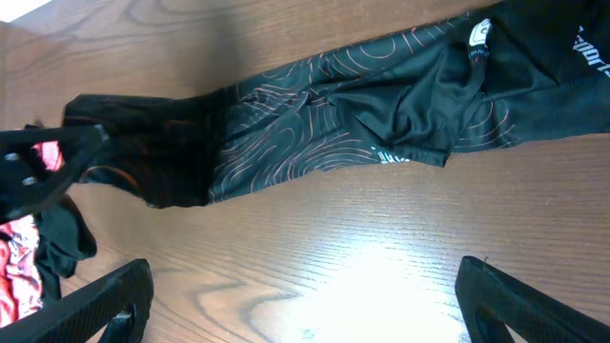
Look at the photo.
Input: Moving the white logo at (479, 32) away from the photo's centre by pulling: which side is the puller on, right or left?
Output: Right.
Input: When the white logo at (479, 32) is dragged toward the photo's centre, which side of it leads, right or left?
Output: Left.
